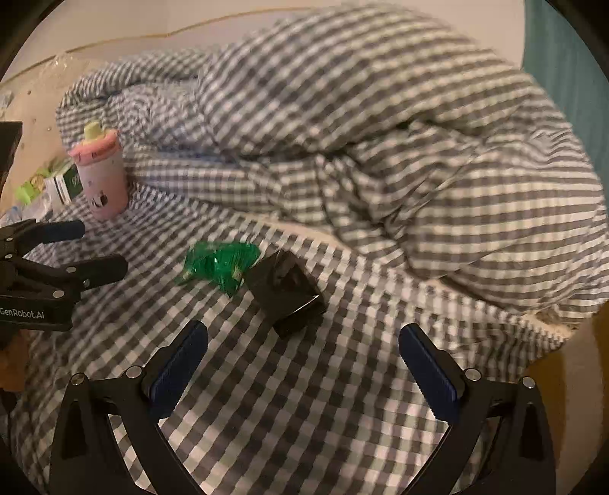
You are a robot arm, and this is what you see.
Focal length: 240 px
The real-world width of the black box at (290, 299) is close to 0.05 m.
